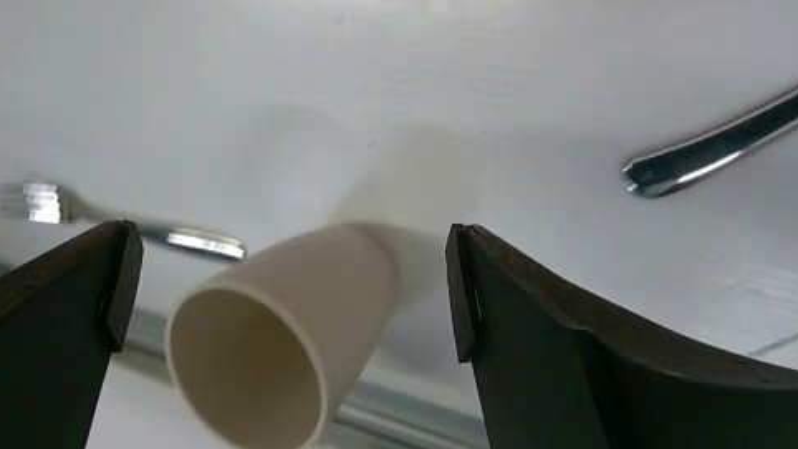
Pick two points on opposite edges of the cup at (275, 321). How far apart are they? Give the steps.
Physical size ≈ 7.2 cm
Edges: (210, 278), (358, 377)
Apparent size = √((358 - 210)² + (377 - 278)²) = 178 px
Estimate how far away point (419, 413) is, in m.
0.347
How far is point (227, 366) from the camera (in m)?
0.290
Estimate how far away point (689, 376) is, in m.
0.063
